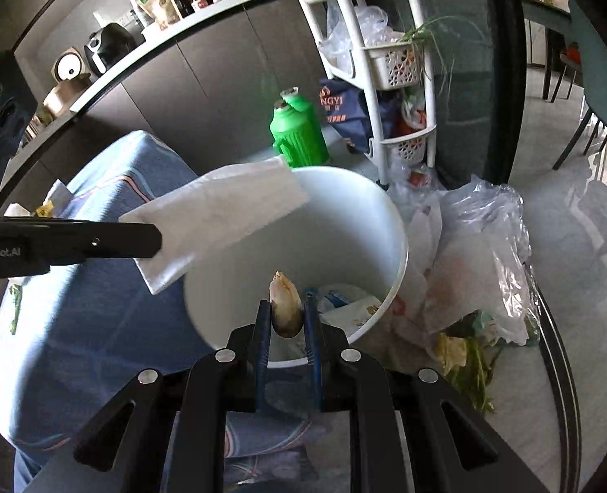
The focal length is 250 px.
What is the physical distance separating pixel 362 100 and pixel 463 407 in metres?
0.797

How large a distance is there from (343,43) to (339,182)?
66.1 cm

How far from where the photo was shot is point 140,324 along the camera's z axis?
17.4 cm

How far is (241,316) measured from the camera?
11.45 inches

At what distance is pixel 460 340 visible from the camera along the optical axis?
39.1 centimetres

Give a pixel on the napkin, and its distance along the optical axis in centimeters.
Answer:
(220,215), 14.7 centimeters

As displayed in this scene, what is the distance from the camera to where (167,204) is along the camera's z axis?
13.2 centimetres

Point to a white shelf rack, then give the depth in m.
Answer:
(392, 67), 0.497 m

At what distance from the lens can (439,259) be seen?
0.499 meters

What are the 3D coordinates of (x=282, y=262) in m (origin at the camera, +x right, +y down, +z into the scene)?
(-0.028, 0.021, 0.345)

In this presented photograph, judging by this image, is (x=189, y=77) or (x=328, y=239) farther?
(x=189, y=77)

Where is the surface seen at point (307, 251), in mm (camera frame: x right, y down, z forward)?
(6, 6, 344)

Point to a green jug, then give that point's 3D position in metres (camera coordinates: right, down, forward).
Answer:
[298,135], at (-0.013, -0.356, 0.754)

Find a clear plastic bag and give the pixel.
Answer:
[478, 260]

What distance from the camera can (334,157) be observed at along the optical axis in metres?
1.032

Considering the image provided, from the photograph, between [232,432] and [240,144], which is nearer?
[232,432]

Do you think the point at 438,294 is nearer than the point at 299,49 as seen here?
Yes

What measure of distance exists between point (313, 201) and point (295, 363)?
7.28 inches

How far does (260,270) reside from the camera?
328 mm

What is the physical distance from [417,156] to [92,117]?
1405mm

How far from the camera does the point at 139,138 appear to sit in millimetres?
253

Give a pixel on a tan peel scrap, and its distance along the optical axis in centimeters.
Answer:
[286,305], 11.8 centimeters
